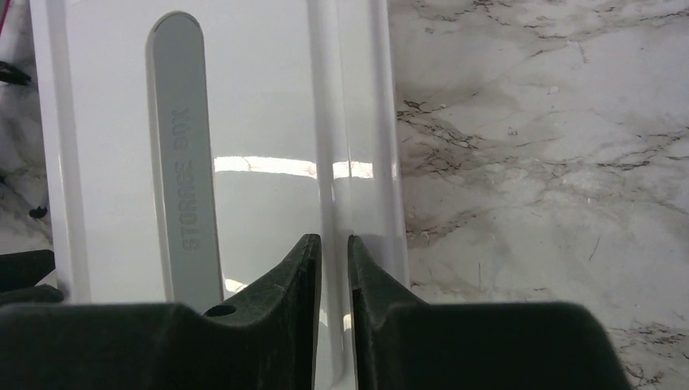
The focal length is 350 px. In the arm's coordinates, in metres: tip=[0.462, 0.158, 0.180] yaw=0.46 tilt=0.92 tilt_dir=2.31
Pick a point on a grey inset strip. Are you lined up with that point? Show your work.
Grey inset strip: pixel (178, 36)
Going straight down, the gripper lands at: (338, 240)
Error right in the picture ≈ -0.084 m
Error up in the picture ≈ 0.101 m
Picture right, in the arm's axes = (cos(yaw), sin(yaw)) = (cos(0.46), sin(0.46)) = (0.896, 0.444)
Picture up, in the arm's axes = (-sin(yaw), cos(yaw)) = (-0.444, 0.896)
Move = error right × picture right + error up × picture up = -0.084 × (0.896, 0.444) + 0.101 × (-0.444, 0.896) = (-0.120, 0.053) m
New position = tip + move = (0.462, 0.158) + (-0.120, 0.053) = (0.342, 0.211) m
Distance to move = √((-0.120)² + 0.053²) = 0.131 m
Lined up (within 0.02 m)? 0.131 ≥ 0.02, so no
